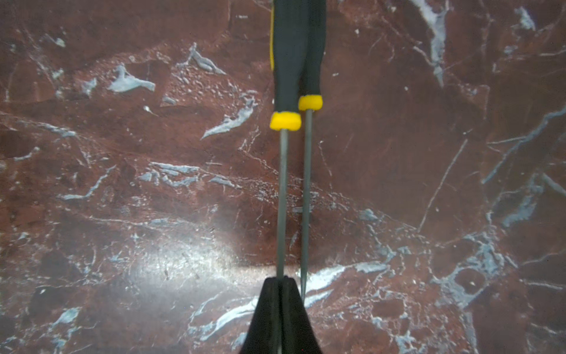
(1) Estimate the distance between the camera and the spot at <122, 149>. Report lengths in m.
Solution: 0.118
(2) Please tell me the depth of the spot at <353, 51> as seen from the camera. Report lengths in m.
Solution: 0.116
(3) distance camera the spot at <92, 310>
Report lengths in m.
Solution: 0.126
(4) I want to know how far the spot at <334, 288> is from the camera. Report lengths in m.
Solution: 0.130
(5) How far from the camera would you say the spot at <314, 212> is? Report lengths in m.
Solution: 0.124
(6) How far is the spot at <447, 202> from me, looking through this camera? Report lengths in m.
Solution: 0.126
